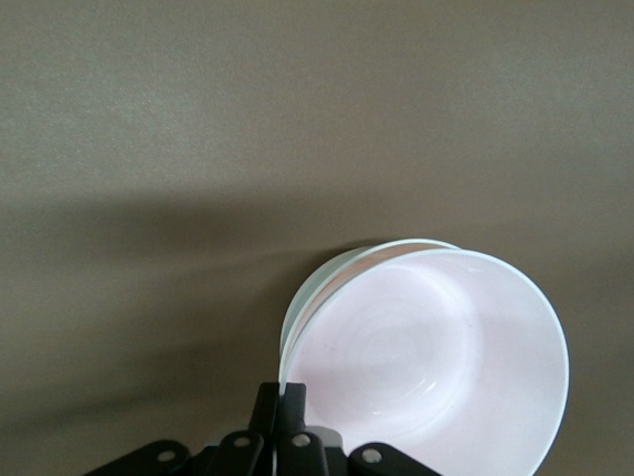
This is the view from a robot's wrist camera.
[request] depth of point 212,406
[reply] Close to 212 mm.
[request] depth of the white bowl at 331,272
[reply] Close to 198 mm.
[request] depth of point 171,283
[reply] Close to 196 mm.
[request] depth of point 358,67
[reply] Close to 208 mm.
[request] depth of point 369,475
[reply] Close to 102 mm.
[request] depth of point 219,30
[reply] Close to 186 mm.
